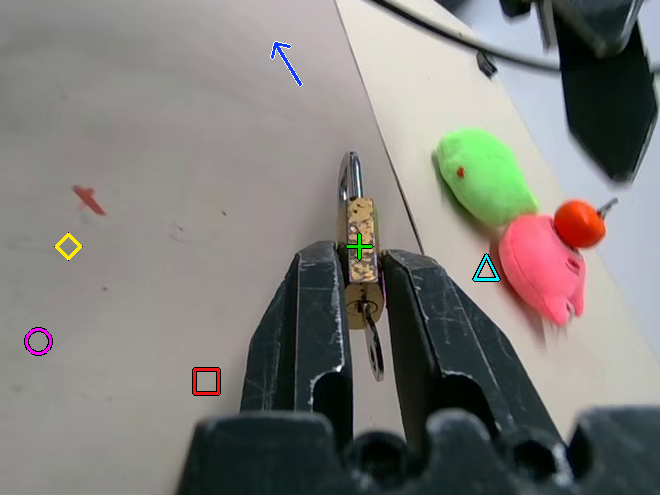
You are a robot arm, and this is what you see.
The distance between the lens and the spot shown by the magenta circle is 14 centimetres.
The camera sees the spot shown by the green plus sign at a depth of 10 centimetres.
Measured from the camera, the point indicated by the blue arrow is 33 centimetres away.
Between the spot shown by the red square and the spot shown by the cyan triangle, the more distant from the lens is the spot shown by the cyan triangle.
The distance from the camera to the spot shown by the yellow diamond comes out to 16 centimetres.
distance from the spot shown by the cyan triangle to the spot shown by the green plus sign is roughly 29 centimetres
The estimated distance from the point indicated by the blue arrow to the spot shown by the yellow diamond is 23 centimetres.
